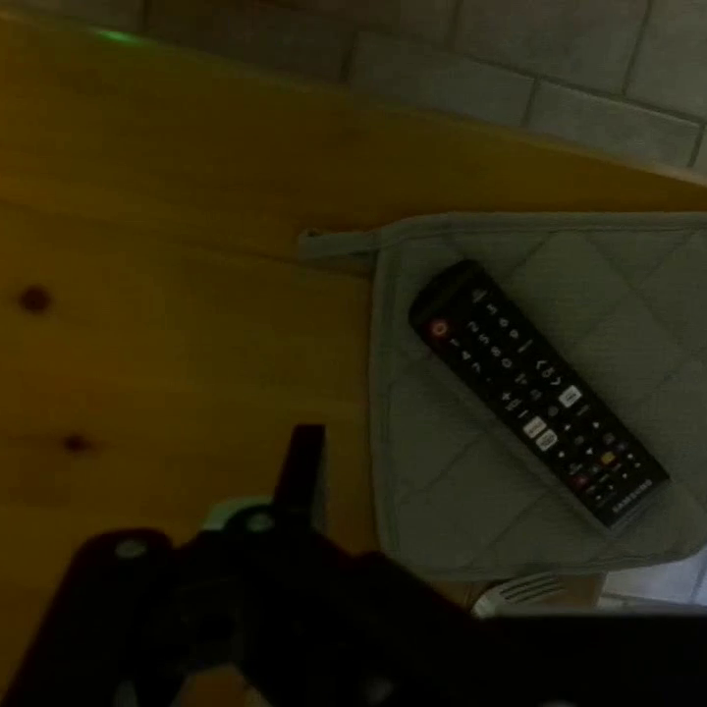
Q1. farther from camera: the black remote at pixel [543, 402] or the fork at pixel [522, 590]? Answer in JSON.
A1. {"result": "fork"}

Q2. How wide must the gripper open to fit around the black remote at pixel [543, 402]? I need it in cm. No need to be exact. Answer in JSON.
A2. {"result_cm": 5}

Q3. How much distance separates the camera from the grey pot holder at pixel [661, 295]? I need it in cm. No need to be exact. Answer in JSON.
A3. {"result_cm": 39}

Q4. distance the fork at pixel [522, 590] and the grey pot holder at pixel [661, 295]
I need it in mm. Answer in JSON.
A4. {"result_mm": 192}

